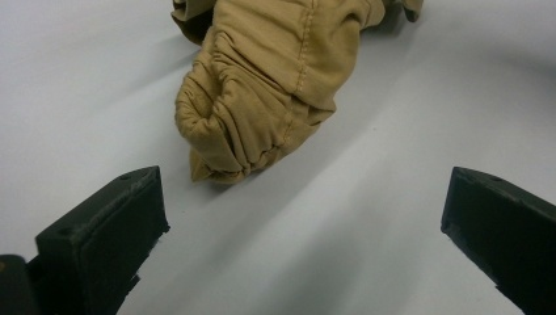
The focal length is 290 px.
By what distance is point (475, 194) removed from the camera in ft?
0.23

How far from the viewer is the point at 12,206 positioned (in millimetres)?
123

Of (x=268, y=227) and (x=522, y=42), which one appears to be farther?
(x=522, y=42)

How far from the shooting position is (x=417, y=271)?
0.430 ft

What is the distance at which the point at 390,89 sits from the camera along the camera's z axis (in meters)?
0.19

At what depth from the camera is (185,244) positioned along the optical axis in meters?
0.12

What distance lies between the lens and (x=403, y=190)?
0.15 metres

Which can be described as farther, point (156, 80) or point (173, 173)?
point (156, 80)

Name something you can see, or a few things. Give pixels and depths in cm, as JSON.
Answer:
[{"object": "cloth", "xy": [262, 99], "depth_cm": 11.2}]

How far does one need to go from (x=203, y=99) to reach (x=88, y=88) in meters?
0.10

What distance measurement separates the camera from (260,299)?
0.12m

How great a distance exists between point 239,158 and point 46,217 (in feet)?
0.29

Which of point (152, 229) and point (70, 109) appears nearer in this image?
point (152, 229)

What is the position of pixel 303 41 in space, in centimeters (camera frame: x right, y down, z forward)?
(1.1, -4.8, 11.7)

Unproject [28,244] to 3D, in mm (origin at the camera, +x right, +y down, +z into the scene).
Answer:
(-102, 36, 115)

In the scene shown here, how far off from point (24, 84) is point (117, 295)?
0.16 metres

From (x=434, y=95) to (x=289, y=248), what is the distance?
150mm

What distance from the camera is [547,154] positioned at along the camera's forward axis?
0.18 metres
